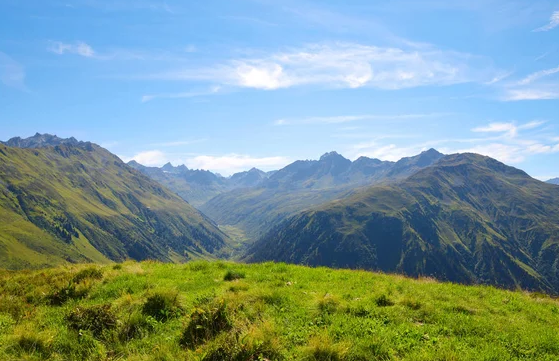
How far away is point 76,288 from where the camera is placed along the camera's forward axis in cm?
1428

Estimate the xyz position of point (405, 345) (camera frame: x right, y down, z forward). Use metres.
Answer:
(3.67, 4.84, 9.10)

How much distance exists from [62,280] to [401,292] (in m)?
16.5

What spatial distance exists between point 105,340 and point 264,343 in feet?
17.3

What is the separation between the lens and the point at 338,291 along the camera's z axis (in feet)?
45.6

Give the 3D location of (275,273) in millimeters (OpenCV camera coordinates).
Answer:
(-213, 5197, 17290)

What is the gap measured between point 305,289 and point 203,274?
6.21m

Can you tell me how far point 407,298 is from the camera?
1251 cm

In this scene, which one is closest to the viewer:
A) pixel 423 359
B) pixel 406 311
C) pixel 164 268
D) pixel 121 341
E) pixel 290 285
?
pixel 423 359

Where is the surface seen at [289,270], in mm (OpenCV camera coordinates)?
(578, 5227, 17955)

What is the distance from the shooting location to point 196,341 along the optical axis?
9.42 m

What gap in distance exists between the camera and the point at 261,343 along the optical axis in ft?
28.4

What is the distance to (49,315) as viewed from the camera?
12118 millimetres

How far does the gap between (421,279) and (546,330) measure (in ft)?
25.7

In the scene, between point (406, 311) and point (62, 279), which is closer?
point (406, 311)

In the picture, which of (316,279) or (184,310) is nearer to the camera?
(184,310)

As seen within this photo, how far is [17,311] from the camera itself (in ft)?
41.0

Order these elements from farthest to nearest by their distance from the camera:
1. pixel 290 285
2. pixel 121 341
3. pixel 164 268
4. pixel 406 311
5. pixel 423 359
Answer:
pixel 164 268 → pixel 290 285 → pixel 406 311 → pixel 121 341 → pixel 423 359

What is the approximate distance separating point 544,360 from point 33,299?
18.7m

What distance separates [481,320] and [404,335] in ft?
11.1

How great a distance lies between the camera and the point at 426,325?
10.6 m

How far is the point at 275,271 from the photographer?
1784 centimetres
